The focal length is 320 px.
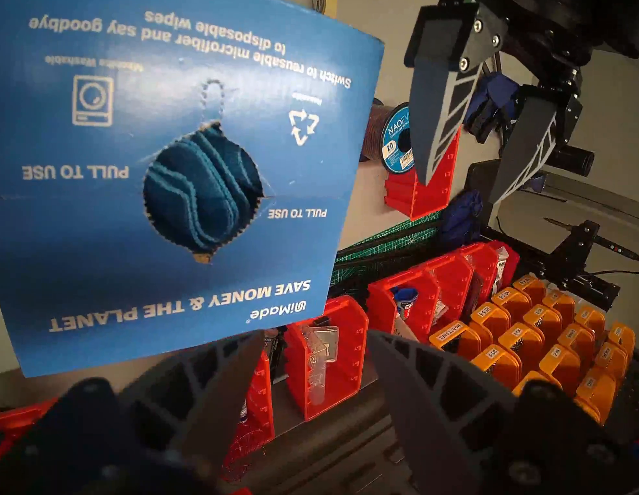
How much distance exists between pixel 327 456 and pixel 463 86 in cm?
46.6

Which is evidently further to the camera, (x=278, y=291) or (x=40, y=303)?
(x=278, y=291)

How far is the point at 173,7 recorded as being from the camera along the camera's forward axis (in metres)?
0.104

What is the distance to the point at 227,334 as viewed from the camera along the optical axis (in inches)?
7.29

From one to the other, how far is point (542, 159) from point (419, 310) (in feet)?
1.216

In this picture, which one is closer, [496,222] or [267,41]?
[267,41]

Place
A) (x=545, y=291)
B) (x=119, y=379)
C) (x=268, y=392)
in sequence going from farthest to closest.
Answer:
(x=545, y=291)
(x=119, y=379)
(x=268, y=392)

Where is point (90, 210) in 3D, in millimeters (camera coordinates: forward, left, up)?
(117, 92, 15)

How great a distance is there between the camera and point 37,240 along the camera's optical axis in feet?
0.357

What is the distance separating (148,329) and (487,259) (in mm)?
630

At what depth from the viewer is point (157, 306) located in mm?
152

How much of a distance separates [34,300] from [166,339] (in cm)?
6.6

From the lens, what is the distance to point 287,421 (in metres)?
0.432

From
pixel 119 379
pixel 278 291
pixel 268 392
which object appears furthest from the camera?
pixel 119 379

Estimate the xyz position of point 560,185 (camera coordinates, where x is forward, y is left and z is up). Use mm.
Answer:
(1936, -1616, 416)

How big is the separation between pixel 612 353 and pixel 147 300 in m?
0.742

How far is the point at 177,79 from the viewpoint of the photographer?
116mm

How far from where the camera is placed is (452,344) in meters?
0.556

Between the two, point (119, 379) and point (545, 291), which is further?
point (545, 291)

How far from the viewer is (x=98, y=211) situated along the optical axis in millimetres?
120

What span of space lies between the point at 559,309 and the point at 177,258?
79.2 centimetres

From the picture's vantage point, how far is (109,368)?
1.298 ft

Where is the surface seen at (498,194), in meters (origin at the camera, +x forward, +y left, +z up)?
(0.216, -0.127, 0.037)
